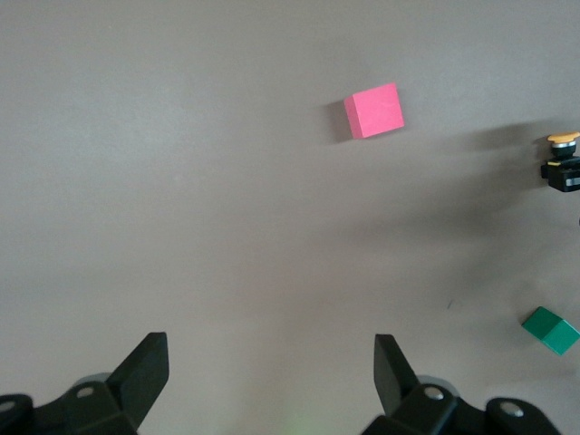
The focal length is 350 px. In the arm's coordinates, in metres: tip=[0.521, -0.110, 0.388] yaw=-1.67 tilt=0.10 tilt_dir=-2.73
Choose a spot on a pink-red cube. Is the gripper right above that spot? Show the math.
Pink-red cube: at (374, 111)
Where the gripper would land: (273, 216)
Offset right in the image ~ 0.141 m
Offset up in the image ~ 0.150 m
Image right, in the arm's axes = (cos(yaw), sin(yaw)) = (cos(-1.67), sin(-1.67)) = (-0.099, -0.995)
Image up, in the arm's axes = (-sin(yaw), cos(yaw)) = (0.995, -0.099)
Move = offset right * image right + offset up * image up = 0.141 * (-0.099, -0.995) + 0.150 * (0.995, -0.099) = (0.135, -0.155) m
Goal = tip + move = (0.521, -0.110) + (0.135, -0.155) = (0.656, -0.265) m
Distance to move = sqrt(0.135**2 + (-0.155)**2) = 0.206 m
Lined up (within 0.02 m)? 0.206 >= 0.02, so no
